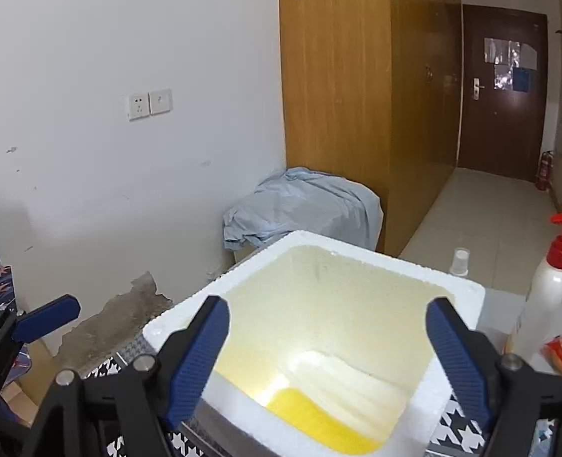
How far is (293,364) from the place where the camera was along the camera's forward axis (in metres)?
0.313

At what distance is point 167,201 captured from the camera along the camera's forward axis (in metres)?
1.152

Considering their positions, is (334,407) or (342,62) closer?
(334,407)

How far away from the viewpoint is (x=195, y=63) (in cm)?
105.9

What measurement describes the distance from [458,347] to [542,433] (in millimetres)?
289

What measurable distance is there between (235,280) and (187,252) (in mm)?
1123

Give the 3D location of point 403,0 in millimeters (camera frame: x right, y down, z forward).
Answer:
(526, -1069, 1051)

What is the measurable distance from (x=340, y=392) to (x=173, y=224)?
3.475 feet

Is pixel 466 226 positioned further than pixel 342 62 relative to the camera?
Yes

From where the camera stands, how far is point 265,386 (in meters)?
0.285

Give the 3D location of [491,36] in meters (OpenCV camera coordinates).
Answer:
(2.255, -2.155, 2.302)

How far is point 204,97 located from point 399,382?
120.2cm

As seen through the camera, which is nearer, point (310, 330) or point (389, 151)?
point (310, 330)

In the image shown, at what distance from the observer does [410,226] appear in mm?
1867

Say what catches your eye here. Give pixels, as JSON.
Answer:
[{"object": "box", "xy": [447, 298]}]

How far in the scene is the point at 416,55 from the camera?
1.321 meters

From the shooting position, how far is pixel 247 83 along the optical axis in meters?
1.297

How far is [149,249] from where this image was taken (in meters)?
1.131
